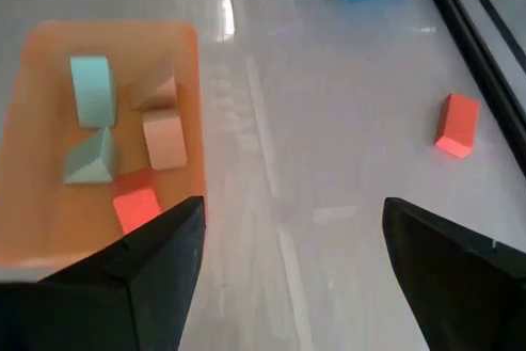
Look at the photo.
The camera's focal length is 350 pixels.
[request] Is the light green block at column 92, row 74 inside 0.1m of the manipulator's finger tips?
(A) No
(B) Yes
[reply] (A)
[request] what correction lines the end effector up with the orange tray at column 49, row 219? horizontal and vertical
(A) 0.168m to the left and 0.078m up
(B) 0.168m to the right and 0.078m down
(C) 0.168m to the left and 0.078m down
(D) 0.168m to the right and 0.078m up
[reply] (C)
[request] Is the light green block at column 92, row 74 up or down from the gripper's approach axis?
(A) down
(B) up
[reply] (B)
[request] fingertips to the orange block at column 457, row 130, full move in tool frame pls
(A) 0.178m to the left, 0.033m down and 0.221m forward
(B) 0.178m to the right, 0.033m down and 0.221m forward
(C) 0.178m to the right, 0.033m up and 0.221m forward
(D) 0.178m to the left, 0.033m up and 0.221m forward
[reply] (B)
